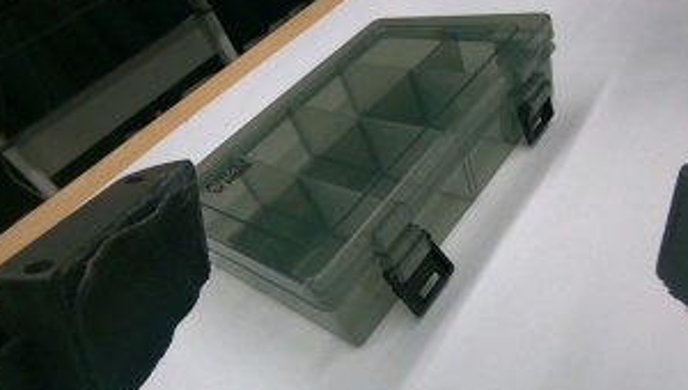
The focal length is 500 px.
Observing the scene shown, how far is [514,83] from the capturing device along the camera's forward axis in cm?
24.5

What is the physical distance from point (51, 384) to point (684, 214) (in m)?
0.10

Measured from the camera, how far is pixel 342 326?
0.656 ft

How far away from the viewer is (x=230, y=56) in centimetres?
188.7

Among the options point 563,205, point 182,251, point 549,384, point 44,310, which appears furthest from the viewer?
point 563,205

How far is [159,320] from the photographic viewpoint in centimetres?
8.3

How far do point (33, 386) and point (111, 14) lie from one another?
2016 millimetres

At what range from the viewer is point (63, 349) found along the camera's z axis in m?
0.07

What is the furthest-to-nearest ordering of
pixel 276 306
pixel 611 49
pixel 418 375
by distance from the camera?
pixel 611 49 → pixel 276 306 → pixel 418 375

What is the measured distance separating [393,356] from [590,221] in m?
0.11

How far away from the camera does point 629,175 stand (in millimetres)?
225

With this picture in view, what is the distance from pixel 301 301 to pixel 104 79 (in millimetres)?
1720

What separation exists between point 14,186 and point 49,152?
20.5 centimetres

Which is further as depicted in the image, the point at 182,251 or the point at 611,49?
the point at 611,49

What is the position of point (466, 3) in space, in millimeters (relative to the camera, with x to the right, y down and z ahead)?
(111, -172, 441)

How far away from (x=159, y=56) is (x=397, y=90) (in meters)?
1.68

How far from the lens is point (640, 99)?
0.862 feet

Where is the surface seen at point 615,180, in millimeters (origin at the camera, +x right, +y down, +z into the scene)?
(131, -7, 227)

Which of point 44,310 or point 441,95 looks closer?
point 44,310

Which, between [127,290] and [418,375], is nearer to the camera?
[127,290]

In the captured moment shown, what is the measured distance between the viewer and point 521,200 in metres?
0.24

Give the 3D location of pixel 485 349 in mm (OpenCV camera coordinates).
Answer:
(55, 61, 189)

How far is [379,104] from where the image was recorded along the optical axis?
27.7cm
